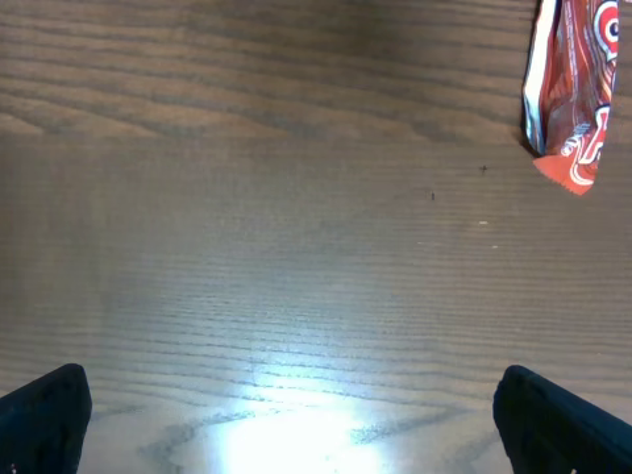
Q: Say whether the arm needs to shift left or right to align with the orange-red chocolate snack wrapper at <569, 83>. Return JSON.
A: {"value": "right"}
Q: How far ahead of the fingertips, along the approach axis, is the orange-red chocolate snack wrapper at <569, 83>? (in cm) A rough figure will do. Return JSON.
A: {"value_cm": 22}
